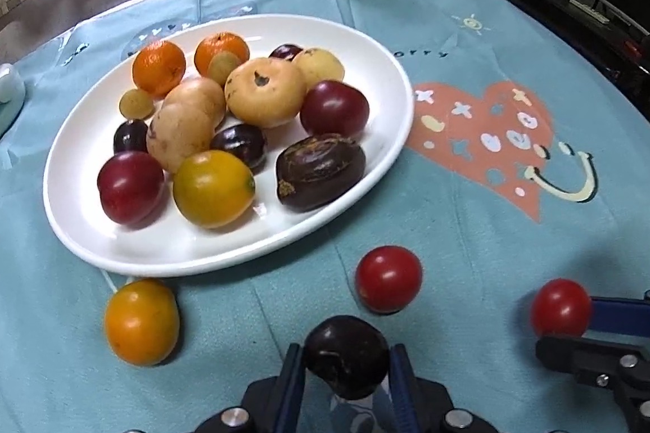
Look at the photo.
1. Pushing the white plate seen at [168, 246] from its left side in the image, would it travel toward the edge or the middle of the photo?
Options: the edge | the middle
the middle
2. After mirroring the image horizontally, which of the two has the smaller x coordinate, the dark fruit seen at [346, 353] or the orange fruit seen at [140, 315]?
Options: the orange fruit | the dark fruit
the dark fruit
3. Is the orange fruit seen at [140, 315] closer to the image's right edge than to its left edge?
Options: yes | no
no
